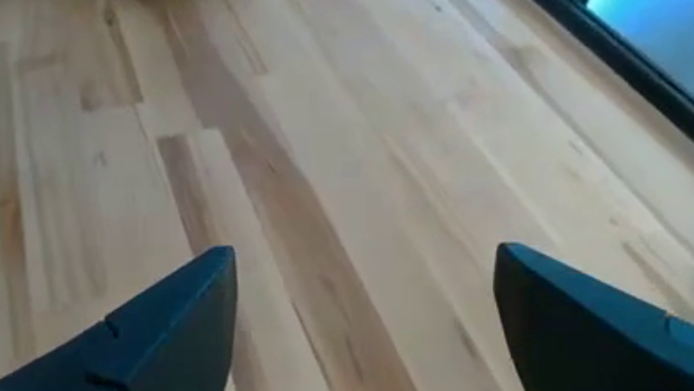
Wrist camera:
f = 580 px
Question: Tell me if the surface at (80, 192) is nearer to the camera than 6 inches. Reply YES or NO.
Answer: NO

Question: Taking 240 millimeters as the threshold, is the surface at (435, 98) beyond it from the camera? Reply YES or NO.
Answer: YES

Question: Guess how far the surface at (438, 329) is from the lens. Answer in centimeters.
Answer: The depth is 33.4 centimeters.

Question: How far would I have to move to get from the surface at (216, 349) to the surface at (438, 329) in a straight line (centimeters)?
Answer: 26.0 centimeters

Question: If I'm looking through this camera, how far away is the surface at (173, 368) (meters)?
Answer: Roughly 0.071 meters from the viewpoint.

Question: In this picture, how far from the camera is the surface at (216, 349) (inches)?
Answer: Its depth is about 3.5 inches.

